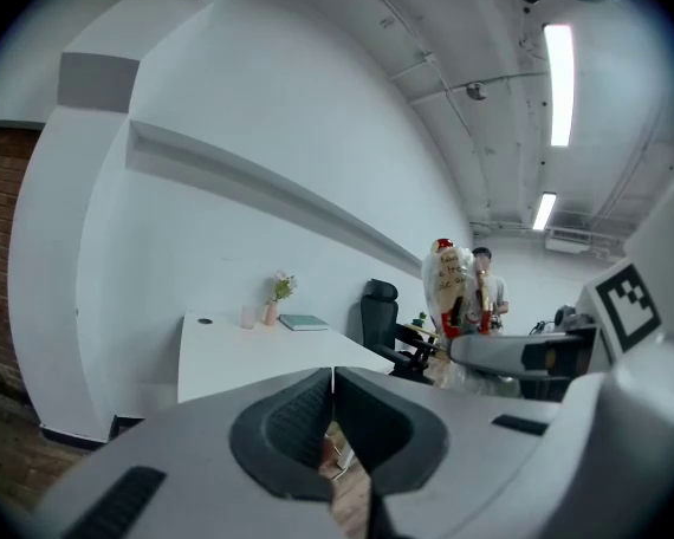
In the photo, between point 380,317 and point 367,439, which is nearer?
point 367,439

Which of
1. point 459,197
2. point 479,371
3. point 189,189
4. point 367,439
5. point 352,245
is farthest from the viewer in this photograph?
point 459,197

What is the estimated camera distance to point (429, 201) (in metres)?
1.925

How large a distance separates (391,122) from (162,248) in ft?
6.305

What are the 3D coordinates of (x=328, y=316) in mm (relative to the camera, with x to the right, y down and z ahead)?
(-63, 340, 1264)

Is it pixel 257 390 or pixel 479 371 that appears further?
pixel 479 371

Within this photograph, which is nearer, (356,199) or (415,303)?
(356,199)

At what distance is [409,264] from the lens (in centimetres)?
200.2

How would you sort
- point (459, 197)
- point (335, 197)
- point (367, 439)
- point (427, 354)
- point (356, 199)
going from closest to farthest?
point (367, 439)
point (335, 197)
point (356, 199)
point (427, 354)
point (459, 197)

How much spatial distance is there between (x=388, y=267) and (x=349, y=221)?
0.710 meters

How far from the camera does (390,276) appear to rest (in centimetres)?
175.1

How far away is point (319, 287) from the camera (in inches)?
46.74

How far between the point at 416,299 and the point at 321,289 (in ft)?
5.291

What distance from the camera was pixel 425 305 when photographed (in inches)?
99.04

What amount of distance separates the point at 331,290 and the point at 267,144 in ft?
3.155

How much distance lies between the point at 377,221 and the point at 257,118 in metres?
0.982

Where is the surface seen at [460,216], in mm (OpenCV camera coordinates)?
(2401, -1034, 3044)

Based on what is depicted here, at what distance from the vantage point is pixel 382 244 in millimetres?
1603

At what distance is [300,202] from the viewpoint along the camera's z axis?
1026 millimetres

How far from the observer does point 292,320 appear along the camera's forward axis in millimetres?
947

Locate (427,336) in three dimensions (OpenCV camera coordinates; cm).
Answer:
(121.0, 88.0, 215.3)

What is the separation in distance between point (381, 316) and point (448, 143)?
7.920 feet

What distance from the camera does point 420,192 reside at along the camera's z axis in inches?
68.69
